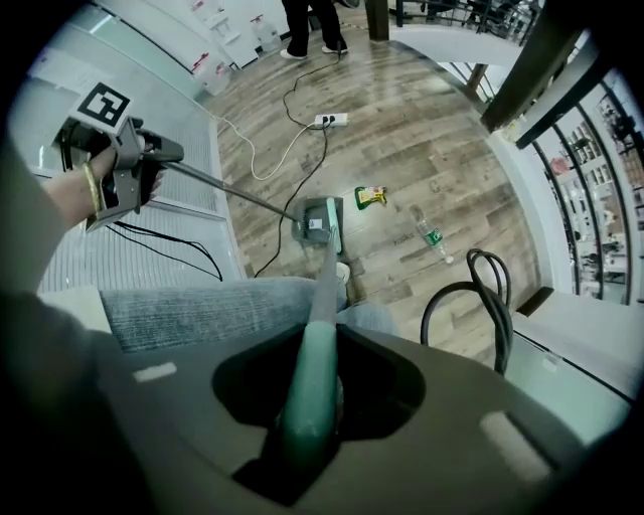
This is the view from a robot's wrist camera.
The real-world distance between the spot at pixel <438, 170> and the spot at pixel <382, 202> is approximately 37.0 centimeters.
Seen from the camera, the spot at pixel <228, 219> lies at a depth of 97.0 centimeters.
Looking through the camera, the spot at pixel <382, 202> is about 71.9 centimeters away.
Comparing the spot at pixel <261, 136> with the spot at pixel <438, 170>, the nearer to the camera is the spot at pixel <438, 170>.
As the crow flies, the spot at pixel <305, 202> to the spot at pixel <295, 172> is 23.1 centimeters.
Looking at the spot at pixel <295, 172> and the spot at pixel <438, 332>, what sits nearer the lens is the spot at pixel <438, 332>.
